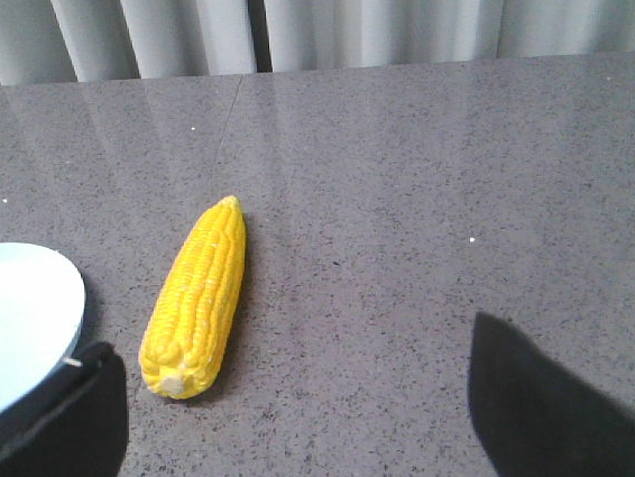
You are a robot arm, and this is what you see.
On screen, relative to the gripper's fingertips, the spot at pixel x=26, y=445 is lower.
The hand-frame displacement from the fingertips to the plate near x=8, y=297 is 21 centimeters to the left, 12 centimeters down and 27 centimeters forward.
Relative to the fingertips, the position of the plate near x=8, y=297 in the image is higher.
